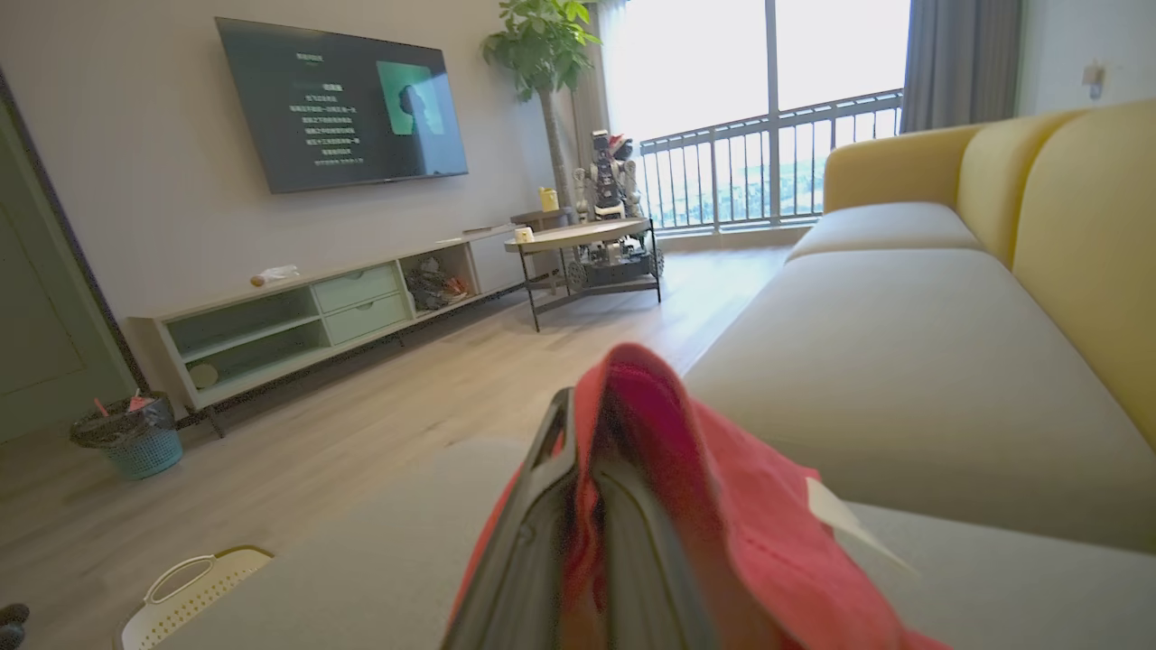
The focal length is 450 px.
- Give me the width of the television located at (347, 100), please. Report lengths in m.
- Maybe 0.753 meters.
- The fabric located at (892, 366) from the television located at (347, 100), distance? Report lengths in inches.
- 108.1 inches
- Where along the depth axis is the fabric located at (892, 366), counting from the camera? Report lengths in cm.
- Roughly 62.7 centimeters.
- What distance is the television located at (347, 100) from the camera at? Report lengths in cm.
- 231.5 centimeters.
